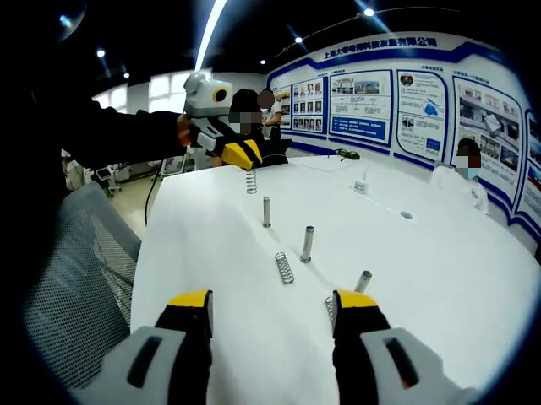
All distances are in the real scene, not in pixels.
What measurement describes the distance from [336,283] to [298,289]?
0.052 metres

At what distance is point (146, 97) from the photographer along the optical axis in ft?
9.447

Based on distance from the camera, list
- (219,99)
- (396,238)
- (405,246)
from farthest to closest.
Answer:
1. (396,238)
2. (405,246)
3. (219,99)

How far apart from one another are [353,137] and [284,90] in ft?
7.566

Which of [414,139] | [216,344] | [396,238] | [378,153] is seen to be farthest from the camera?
[378,153]

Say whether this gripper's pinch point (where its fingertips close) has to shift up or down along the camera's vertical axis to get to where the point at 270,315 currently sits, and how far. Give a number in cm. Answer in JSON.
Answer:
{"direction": "down", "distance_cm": 5.9}

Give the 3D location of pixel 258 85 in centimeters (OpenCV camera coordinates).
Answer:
(-43.2, -348.6, 416.2)

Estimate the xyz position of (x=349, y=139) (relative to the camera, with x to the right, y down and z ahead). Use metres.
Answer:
(1.164, -1.062, 2.417)

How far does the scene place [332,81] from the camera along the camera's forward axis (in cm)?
226.2

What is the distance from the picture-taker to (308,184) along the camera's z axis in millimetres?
558

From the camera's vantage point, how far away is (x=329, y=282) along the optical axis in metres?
0.218

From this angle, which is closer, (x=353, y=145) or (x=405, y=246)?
(x=405, y=246)

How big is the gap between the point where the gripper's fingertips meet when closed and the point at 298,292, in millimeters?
95

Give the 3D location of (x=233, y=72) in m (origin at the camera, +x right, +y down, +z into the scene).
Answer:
(-1.071, -3.684, 3.678)

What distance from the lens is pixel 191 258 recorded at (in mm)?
254

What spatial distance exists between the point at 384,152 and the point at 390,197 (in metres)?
1.939

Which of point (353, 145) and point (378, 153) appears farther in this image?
point (353, 145)

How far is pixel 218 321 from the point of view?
0.540 feet

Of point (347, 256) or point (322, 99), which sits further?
point (322, 99)

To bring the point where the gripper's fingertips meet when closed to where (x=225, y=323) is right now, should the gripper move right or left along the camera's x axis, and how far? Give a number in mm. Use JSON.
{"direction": "left", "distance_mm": 57}

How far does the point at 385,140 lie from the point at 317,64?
194.0 centimetres

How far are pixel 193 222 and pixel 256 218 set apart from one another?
13.5 cm

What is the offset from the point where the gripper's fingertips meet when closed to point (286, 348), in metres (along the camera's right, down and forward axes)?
(0.008, 0.078, 0.012)

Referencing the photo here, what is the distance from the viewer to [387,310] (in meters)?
0.162

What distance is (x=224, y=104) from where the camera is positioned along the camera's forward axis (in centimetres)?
25.5

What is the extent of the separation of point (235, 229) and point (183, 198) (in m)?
0.235

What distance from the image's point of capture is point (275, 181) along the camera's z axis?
0.578 m
